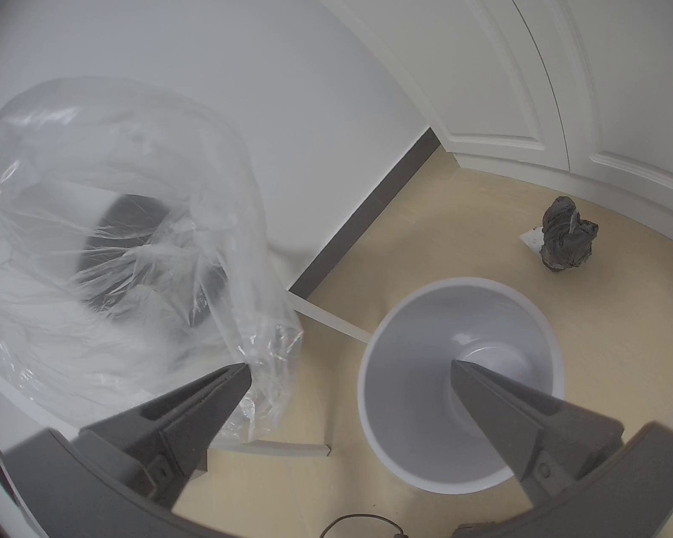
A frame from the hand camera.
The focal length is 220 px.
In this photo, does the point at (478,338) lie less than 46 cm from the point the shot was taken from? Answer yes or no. Yes.
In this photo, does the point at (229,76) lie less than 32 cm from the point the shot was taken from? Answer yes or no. No.
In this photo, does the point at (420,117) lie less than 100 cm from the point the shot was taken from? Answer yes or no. Yes.
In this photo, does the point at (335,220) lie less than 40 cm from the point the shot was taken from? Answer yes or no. No.
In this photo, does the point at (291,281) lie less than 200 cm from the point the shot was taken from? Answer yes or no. Yes.
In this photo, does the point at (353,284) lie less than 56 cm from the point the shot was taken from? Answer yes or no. No.
